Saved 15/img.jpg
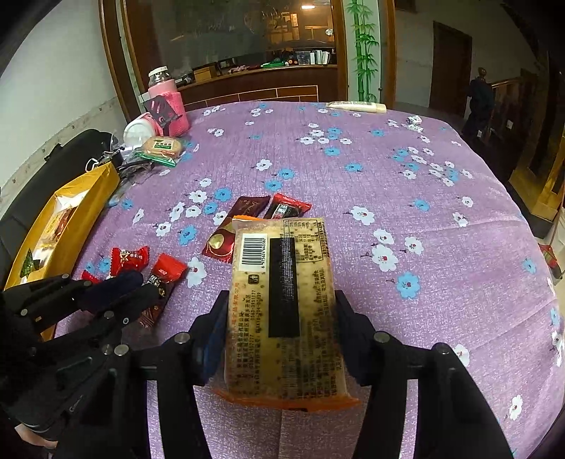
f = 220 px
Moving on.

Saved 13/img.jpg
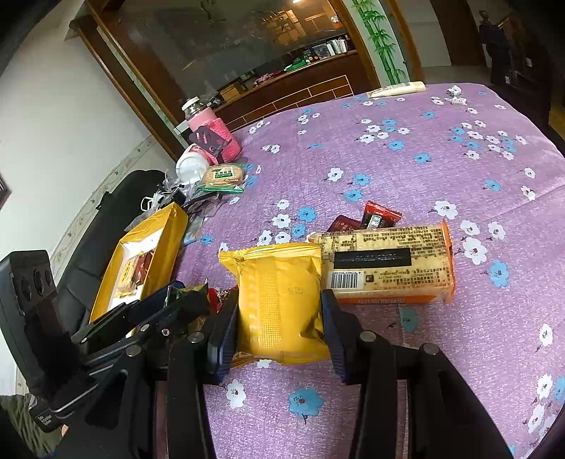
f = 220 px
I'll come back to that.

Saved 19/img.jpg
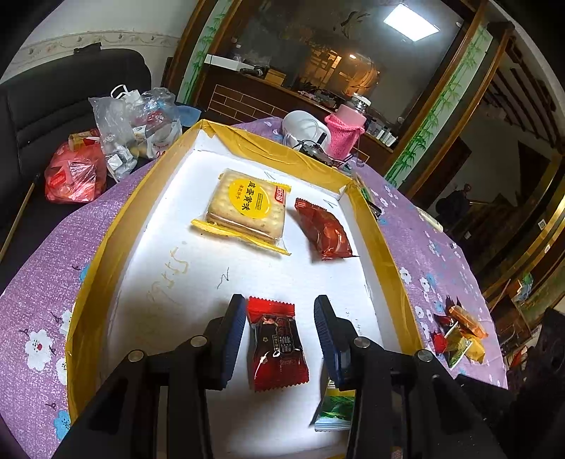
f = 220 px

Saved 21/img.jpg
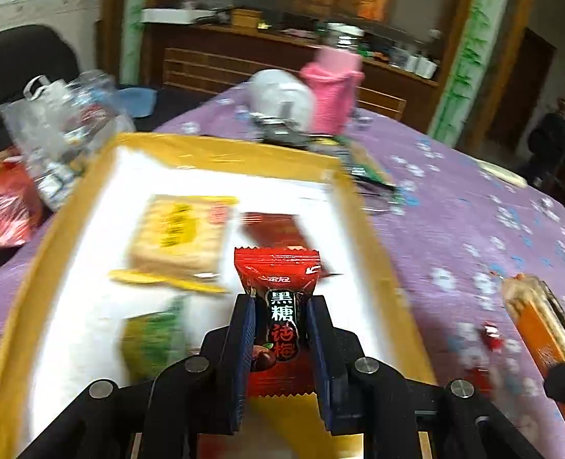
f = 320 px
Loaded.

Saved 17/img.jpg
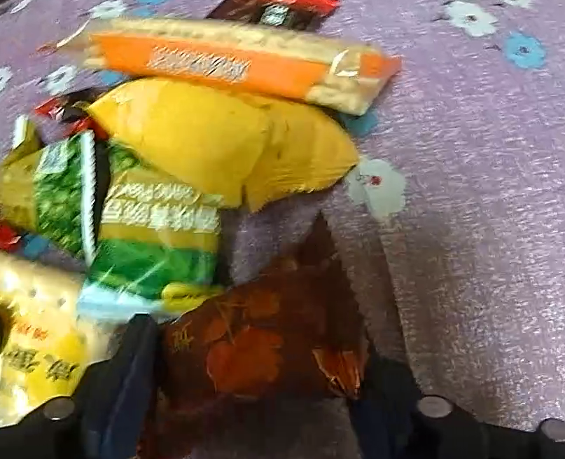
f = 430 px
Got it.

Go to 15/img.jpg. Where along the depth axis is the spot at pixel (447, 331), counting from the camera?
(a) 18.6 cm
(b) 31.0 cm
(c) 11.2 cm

(c) 11.2 cm

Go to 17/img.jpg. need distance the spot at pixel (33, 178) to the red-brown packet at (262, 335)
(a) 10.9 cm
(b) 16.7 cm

(a) 10.9 cm

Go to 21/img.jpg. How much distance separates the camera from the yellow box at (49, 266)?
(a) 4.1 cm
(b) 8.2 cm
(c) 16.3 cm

(c) 16.3 cm

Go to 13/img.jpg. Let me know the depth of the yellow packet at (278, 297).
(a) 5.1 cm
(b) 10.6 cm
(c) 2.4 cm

(b) 10.6 cm

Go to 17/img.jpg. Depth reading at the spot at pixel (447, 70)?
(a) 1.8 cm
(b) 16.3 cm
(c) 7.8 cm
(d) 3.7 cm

(b) 16.3 cm

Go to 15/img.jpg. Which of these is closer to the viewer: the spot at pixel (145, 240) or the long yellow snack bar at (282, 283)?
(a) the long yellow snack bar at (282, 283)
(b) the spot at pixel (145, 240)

(a) the long yellow snack bar at (282, 283)

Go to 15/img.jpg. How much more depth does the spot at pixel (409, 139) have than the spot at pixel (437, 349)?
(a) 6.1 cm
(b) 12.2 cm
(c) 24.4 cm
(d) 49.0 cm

(c) 24.4 cm

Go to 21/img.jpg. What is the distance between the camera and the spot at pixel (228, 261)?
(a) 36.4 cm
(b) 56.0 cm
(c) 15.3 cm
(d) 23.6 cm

(d) 23.6 cm

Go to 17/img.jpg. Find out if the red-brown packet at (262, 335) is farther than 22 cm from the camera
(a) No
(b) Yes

(a) No

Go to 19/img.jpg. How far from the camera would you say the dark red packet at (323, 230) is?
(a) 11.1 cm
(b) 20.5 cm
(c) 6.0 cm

(b) 20.5 cm

